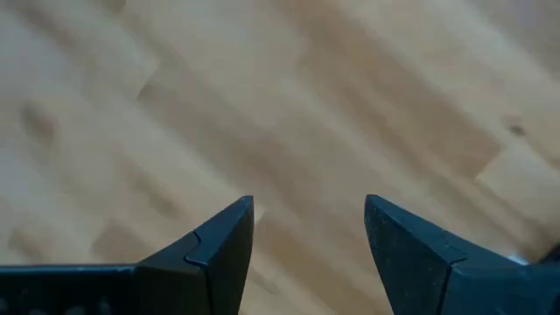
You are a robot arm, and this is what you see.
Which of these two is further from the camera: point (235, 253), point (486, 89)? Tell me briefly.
Of point (235, 253) and point (486, 89), the one with the larger depth is point (486, 89).

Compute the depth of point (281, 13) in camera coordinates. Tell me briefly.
Point (281, 13) has a depth from the camera of 0.222 meters.

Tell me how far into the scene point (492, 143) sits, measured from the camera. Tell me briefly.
The range from the camera to point (492, 143) is 0.225 meters.

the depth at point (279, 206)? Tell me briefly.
Point (279, 206) has a depth from the camera of 0.241 meters.

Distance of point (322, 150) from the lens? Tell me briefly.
From the viewpoint of this photo, point (322, 150) is 0.233 meters away.

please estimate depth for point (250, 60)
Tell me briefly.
Along the camera's viewing axis, point (250, 60) is 0.227 meters out.

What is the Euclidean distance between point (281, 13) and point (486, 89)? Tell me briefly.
From point (281, 13) to point (486, 89) it is 0.171 meters.

